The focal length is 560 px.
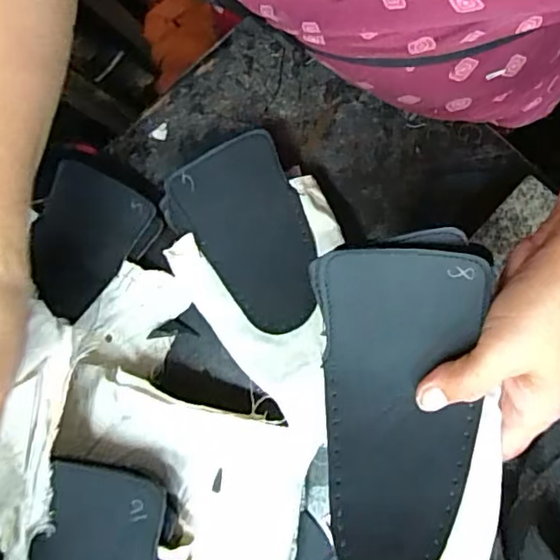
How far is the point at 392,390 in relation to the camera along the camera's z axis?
0.968ft

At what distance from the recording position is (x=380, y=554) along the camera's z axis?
0.274 meters

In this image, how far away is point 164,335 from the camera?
45.3 centimetres

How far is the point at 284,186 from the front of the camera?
409mm

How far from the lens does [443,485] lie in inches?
10.78

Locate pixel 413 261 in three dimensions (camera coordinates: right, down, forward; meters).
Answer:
(0.071, -0.010, 0.285)

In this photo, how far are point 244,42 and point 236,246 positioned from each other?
0.170 metres

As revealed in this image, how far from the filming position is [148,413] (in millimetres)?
419

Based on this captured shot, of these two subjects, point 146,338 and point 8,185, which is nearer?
point 8,185

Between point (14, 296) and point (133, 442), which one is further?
point (133, 442)

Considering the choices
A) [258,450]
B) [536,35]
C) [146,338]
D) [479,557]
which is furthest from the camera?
[146,338]

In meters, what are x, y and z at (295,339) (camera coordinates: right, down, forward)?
(0.015, 0.038, 0.391)

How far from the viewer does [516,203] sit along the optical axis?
1.246 feet

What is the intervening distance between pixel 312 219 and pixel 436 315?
14.4cm

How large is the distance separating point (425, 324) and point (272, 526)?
19.7cm

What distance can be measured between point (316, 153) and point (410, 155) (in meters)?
0.074

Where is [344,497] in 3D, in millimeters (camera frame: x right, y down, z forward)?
(36, 105, 294)

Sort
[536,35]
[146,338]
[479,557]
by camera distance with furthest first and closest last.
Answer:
[146,338]
[536,35]
[479,557]

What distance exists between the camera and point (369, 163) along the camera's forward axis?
427 mm

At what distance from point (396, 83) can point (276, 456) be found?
26.9cm

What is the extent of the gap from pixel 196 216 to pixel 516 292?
0.820 ft

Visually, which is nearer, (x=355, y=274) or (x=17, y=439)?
(x=355, y=274)

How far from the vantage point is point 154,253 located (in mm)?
457
